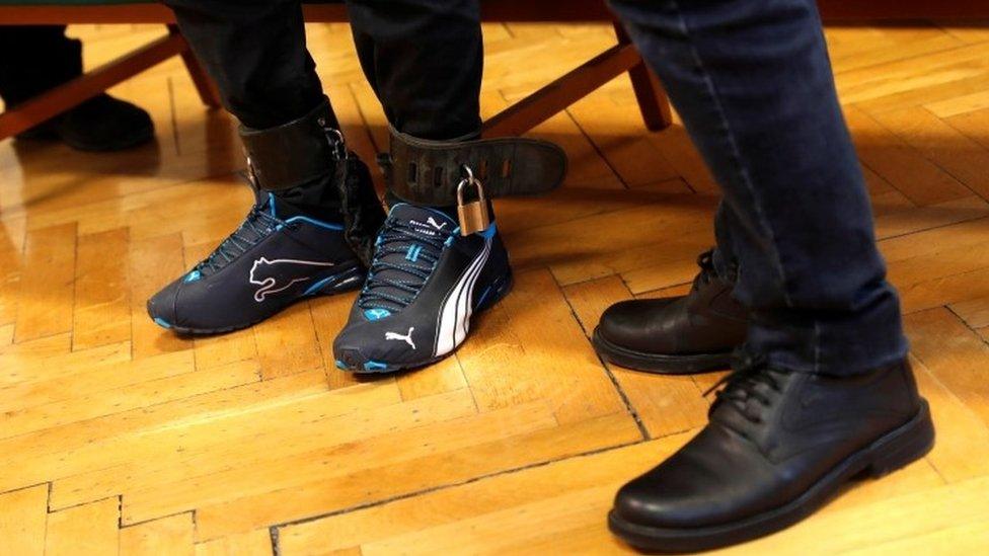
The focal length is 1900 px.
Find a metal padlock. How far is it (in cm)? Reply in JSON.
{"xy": [473, 208], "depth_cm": 192.2}
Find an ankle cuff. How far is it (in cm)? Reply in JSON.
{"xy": [293, 150], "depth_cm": 199.7}
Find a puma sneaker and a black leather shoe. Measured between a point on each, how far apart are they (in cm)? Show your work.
Puma sneaker: at (259, 272), depth: about 202.4 cm
Black leather shoe: at (772, 455), depth: about 158.5 cm
Difference in the image plane: about 50.5 cm
Depth difference = 202.4 - 158.5 = 43.9 cm
Straight-line distance = sqrt(difference in the image plane^2 + depth difference^2) = sqrt(50.5^2 + 43.9^2) = 66.9 cm
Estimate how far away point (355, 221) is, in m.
2.019
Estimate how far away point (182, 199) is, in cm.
244.3
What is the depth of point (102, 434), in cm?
187.8
